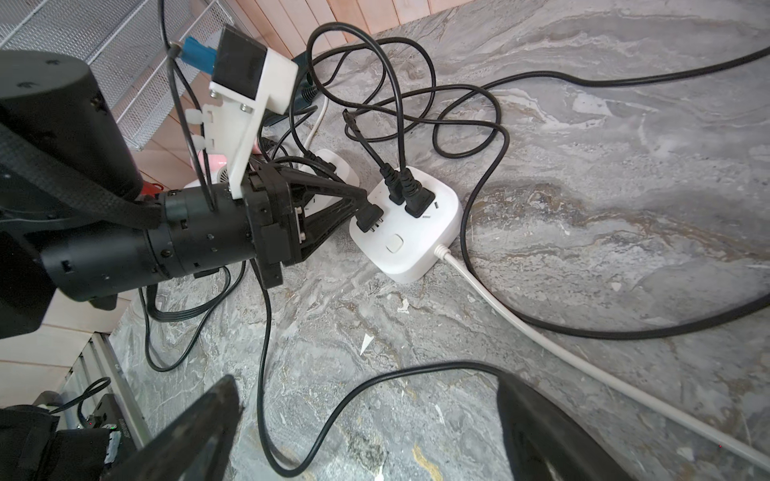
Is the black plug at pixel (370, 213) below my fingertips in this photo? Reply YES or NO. NO.
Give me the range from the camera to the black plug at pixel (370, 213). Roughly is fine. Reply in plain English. The black plug at pixel (370, 213) is at a depth of 258 mm.
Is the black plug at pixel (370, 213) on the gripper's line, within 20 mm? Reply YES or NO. YES
